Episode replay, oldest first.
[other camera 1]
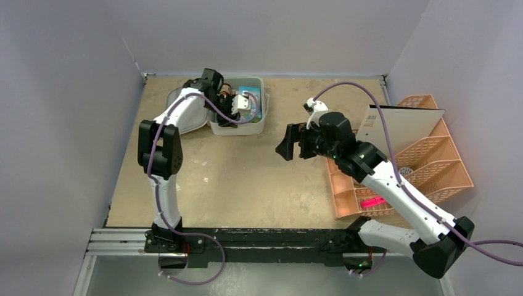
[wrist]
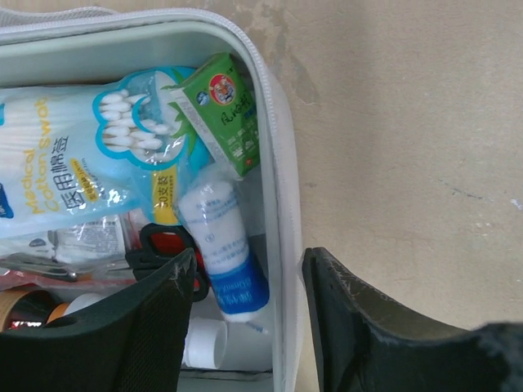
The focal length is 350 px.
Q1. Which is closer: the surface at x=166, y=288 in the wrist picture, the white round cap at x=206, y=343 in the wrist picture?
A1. surface at x=166, y=288 in the wrist picture

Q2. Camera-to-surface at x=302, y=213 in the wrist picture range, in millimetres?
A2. 234

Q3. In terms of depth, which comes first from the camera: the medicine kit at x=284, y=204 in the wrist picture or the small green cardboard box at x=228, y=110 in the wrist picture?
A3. medicine kit

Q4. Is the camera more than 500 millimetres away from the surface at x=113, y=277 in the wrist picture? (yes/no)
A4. no

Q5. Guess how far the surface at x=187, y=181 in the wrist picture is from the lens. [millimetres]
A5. 194

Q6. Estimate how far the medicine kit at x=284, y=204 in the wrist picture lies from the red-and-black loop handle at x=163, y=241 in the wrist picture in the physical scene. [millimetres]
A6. 100

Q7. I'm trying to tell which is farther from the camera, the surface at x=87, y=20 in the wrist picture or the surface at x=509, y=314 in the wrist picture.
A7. surface at x=509, y=314 in the wrist picture

